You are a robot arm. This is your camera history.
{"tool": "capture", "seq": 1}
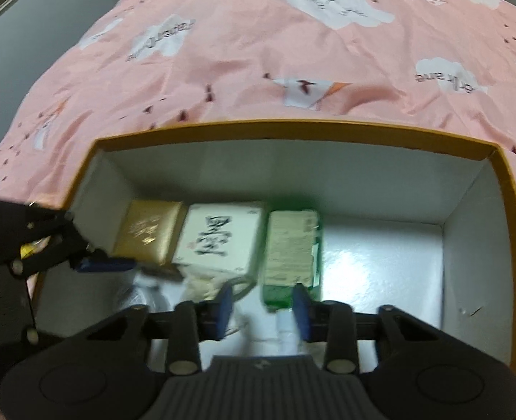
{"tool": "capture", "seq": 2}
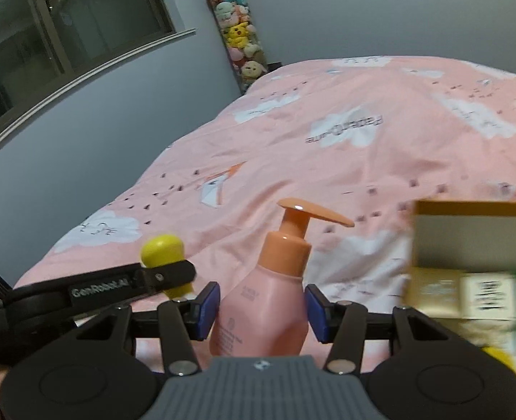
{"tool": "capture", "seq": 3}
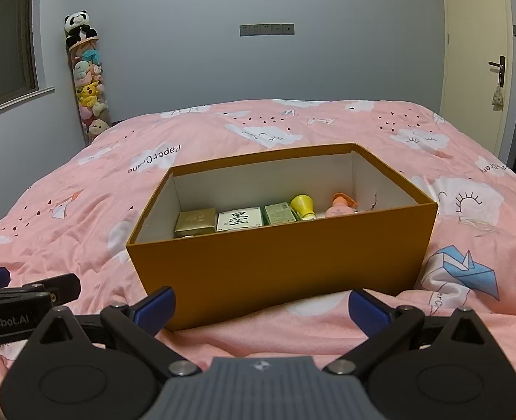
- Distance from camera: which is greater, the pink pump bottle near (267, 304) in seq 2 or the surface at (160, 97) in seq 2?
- The surface at (160, 97) in seq 2.
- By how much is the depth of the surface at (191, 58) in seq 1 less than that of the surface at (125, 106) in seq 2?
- 0.948m.
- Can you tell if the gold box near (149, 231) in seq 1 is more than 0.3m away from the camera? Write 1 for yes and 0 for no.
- 0
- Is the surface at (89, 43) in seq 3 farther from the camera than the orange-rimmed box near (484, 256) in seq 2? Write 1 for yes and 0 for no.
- 1
